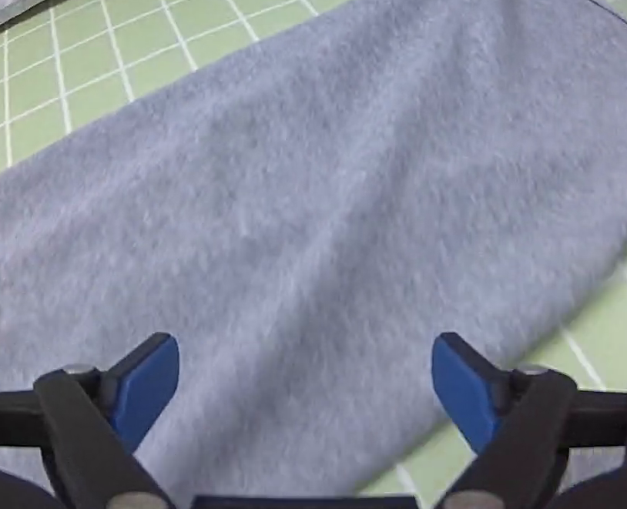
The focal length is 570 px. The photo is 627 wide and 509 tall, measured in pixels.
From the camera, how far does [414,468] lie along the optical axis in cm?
18.3

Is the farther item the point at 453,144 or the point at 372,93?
the point at 372,93

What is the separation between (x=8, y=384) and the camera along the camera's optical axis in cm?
20.1

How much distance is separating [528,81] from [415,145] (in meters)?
0.082

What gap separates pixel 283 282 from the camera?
0.213m

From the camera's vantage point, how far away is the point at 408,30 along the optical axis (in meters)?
0.283

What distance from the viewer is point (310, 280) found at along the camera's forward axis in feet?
0.690

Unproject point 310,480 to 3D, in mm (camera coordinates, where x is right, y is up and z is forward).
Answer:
(-1, -74, 177)

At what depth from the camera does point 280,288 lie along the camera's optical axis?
8.34 inches

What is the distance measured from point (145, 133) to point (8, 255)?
3.51 inches

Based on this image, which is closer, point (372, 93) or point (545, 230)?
point (545, 230)

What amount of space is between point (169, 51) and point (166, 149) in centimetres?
9.3

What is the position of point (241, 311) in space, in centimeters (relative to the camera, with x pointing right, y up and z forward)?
(-2.6, -2.1, 21.0)

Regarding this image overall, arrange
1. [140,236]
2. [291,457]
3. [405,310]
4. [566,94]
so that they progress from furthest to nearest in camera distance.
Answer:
[566,94]
[140,236]
[405,310]
[291,457]

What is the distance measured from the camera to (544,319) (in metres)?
0.198

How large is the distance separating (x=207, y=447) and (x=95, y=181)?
140mm

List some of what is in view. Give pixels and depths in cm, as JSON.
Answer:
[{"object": "green grid mat", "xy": [114, 28], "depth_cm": 33.5}]

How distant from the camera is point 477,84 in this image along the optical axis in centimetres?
26.1
